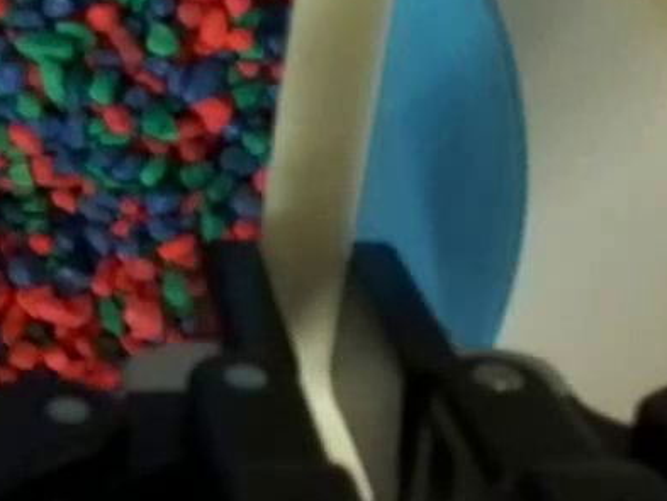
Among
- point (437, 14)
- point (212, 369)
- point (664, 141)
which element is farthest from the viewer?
point (664, 141)

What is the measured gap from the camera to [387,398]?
14.7 cm

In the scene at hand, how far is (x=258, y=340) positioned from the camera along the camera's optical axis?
5.53 inches

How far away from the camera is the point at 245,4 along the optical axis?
234 mm

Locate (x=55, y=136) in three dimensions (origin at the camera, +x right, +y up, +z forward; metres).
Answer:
(-0.054, 0.022, 0.238)

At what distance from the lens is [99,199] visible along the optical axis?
0.250 meters

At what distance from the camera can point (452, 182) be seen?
0.791ft

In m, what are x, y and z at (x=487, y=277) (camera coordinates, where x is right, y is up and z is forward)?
(0.027, -0.005, 0.236)

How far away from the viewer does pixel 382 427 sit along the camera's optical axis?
0.150m

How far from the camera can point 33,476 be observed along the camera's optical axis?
107 millimetres

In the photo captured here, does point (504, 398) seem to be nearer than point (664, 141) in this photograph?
Yes

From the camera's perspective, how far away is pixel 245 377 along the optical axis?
129 mm

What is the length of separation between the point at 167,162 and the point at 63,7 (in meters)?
0.039

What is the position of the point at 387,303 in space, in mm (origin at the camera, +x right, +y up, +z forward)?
(6, -6, 154)

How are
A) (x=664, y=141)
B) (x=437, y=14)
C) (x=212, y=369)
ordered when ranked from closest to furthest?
(x=212, y=369) < (x=437, y=14) < (x=664, y=141)

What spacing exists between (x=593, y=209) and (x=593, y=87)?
0.029m

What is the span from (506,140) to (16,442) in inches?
5.20

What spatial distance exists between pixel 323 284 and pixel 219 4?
0.089 meters

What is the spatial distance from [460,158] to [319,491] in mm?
140

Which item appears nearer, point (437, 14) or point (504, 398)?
point (504, 398)

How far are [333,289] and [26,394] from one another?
5.7cm

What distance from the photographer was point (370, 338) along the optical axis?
156 millimetres
